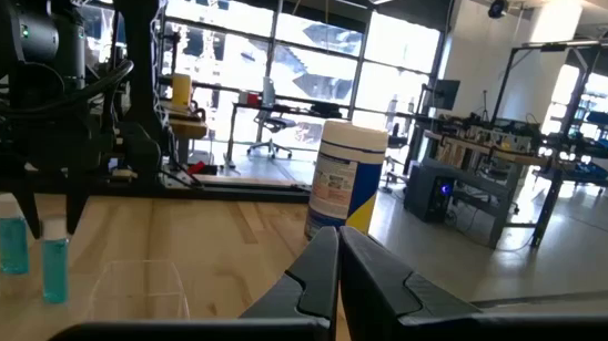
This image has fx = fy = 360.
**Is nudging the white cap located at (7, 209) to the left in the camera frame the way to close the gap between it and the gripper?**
no

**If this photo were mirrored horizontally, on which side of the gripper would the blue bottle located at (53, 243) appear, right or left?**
right

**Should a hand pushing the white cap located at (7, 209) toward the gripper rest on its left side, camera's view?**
yes

